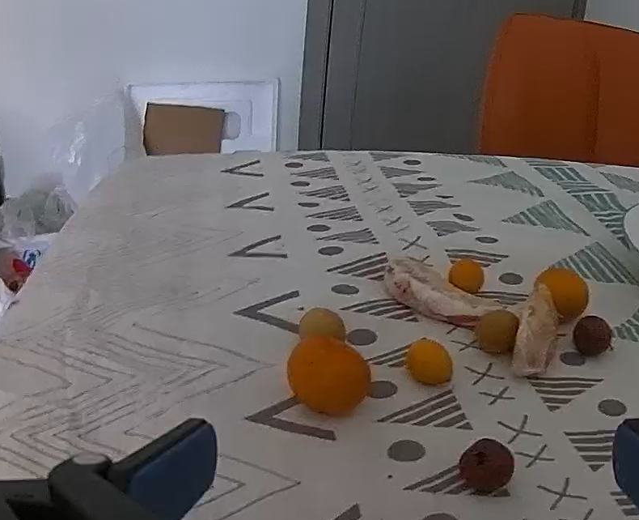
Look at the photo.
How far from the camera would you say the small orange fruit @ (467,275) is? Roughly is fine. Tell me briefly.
Depth: 394 millimeters.
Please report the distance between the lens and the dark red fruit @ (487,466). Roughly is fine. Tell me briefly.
247 millimeters from the camera.
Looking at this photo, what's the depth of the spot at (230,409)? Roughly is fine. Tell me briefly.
296 millimeters.
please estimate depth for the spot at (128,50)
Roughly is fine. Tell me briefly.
1645 millimeters.
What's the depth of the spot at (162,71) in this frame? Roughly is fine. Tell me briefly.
I'd say 1689 millimeters.
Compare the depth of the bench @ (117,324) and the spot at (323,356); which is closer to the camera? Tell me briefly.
The spot at (323,356) is closer.
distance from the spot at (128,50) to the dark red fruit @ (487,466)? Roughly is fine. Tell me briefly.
About 1695 millimeters apart.
